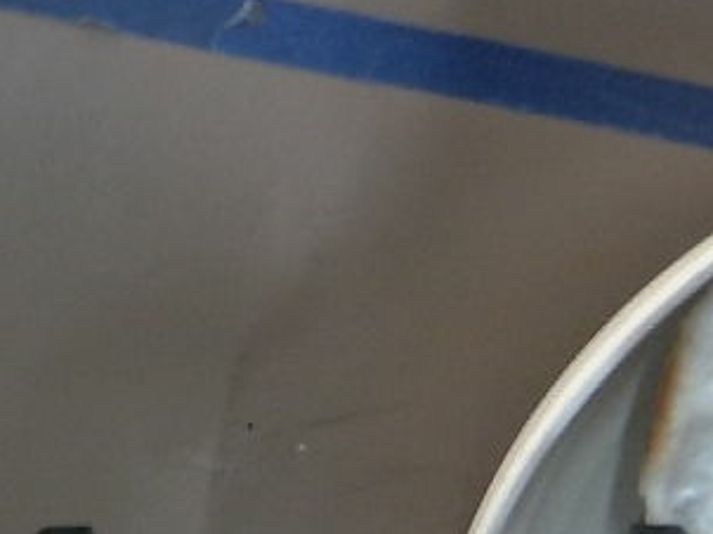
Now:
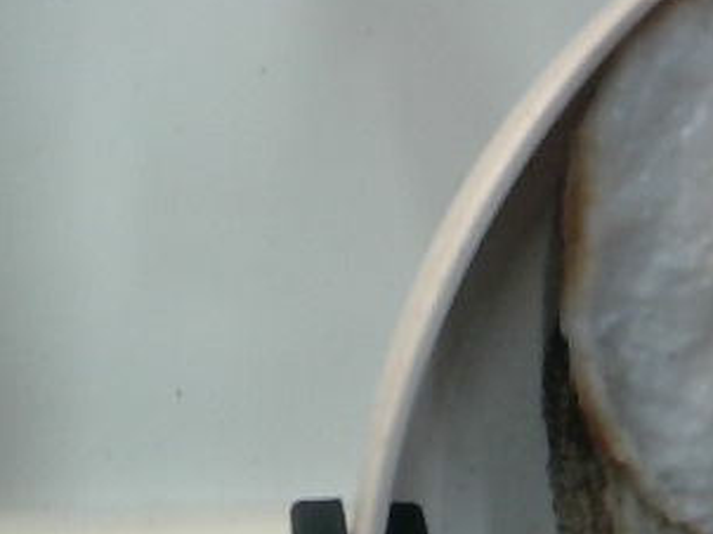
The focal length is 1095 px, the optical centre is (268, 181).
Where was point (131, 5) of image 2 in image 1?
out of view
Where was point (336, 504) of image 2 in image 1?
on the gripper
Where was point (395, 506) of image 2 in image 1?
on the gripper
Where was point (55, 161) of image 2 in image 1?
out of view
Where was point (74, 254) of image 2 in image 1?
out of view
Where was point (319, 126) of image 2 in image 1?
out of view
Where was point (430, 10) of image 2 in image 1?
out of view
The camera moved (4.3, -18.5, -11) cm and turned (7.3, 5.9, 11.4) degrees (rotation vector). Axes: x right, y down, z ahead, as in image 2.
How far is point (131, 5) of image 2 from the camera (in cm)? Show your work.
Same point in image 1: out of view, so can't triangulate
Estimated depth: about 25.7 cm
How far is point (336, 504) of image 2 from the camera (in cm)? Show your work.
Same point in image 1: it moves with the camera, so can't triangulate
Estimated depth: about 15.7 cm
